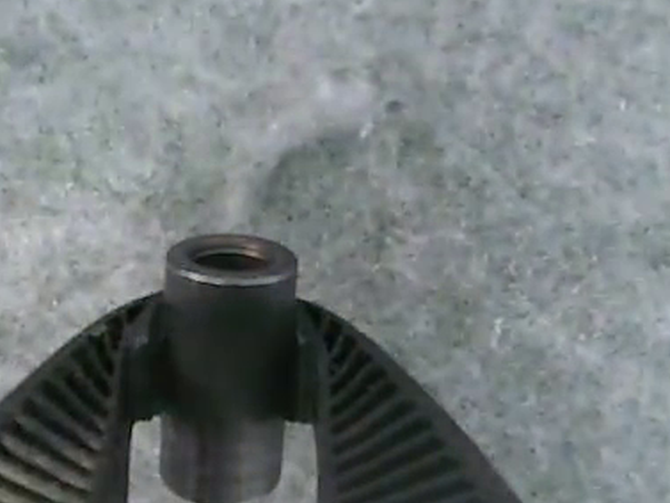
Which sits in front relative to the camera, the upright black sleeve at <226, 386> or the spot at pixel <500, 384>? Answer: Should be the upright black sleeve at <226, 386>.
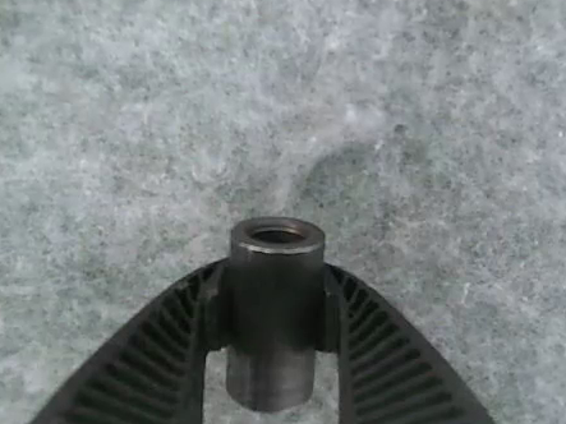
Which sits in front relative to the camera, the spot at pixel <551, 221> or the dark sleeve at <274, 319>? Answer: Should be the dark sleeve at <274, 319>.
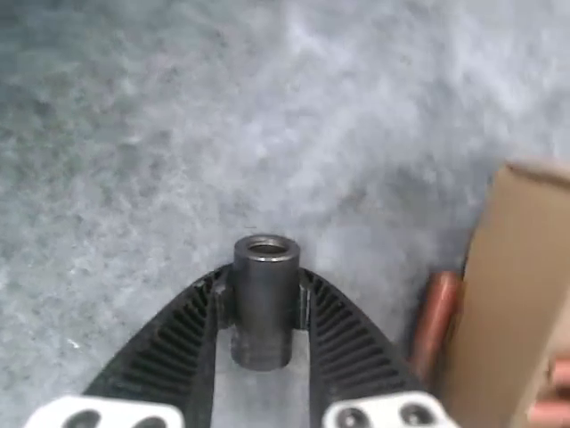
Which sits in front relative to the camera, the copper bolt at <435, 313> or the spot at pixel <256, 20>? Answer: Should be the spot at pixel <256, 20>.
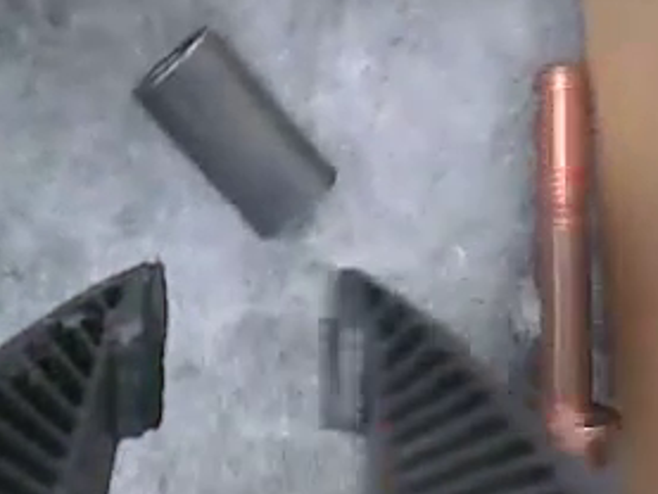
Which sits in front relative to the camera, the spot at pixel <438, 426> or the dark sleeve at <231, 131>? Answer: Should be the spot at pixel <438, 426>.
